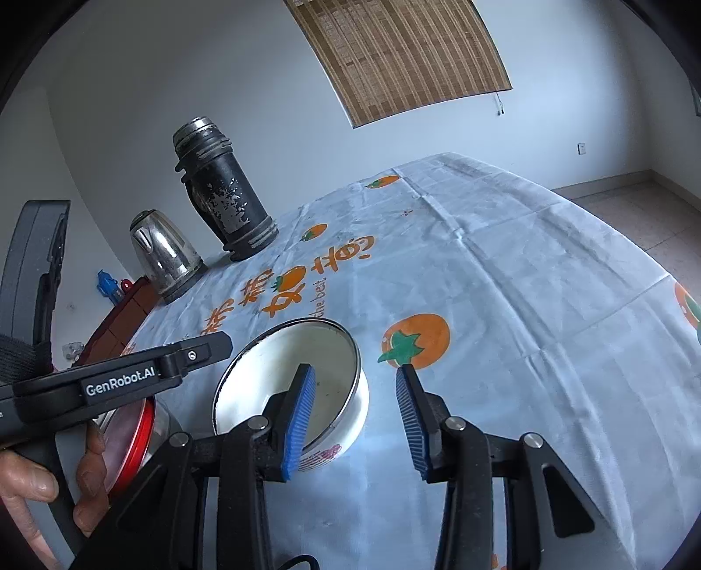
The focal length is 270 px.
**Could you estimate how far the point at (189,379) is from the camera?**
about 0.277 m

**Estimate how far from the lens the point at (450,447) is.**
about 0.065 m

**How far is the point at (189,379) to the point at (290,526)?**
about 0.233 m

**The point at (302,175) is how far from the point at (362,477)?**
about 1.811 m

**Tell me the distance between the point at (209,319) and the point at (522,175).**
about 2.107 m

**Guess how far the point at (209,319) is from the lens.**
about 0.384 m

**Guess how far the point at (522,175) is from the lens.**
about 1.539 m

**Distance of the point at (302,175) from camera < 0.78 m? Return a boolean.**
false

